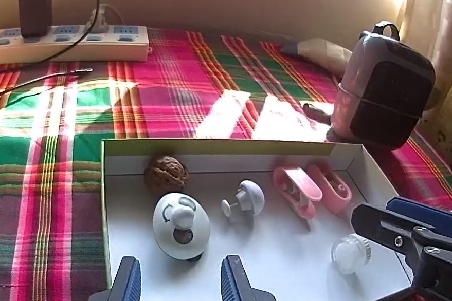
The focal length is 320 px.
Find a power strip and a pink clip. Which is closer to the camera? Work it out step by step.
Power strip: at (124, 42), depth ≈ 36.5 cm
Pink clip: at (292, 182), depth ≈ 24.2 cm
Compare the depths: 24.2 < 36.5
Answer: pink clip
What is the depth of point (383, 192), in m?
0.244
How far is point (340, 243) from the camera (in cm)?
20.5
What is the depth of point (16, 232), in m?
0.193
